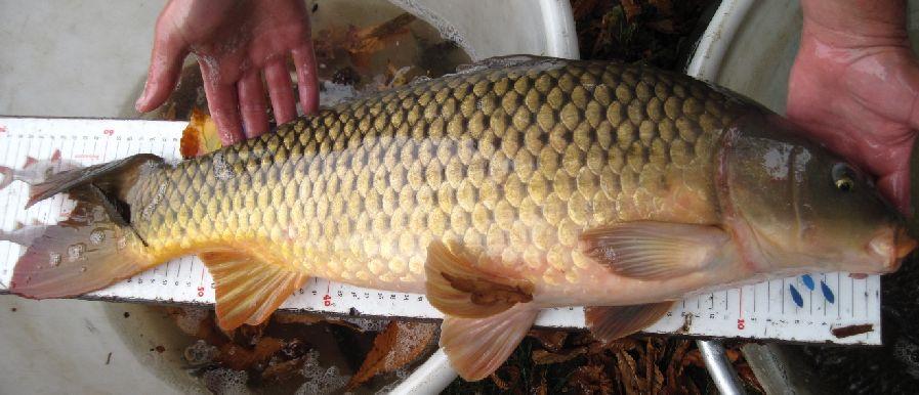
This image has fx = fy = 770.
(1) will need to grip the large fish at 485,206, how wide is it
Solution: The large fish at 485,206: about 0.213 metres.
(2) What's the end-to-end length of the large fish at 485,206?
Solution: About 0.600 metres, I think.
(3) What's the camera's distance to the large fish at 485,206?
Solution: Close to 0.533 metres.
